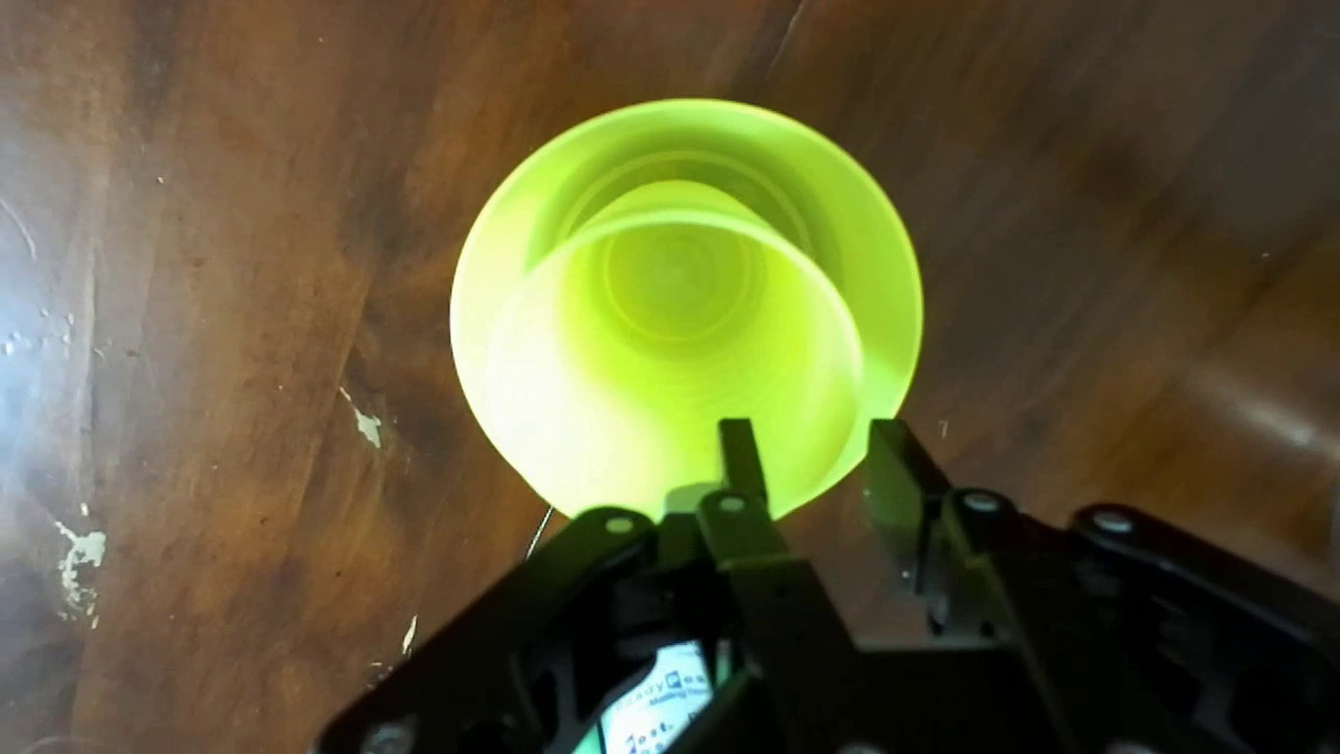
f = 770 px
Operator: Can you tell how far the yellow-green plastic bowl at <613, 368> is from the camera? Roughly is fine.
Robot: About 227 millimeters
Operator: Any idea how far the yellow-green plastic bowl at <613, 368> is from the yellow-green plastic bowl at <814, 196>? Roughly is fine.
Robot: About 75 millimeters
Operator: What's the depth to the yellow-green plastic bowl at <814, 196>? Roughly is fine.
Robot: About 201 millimeters
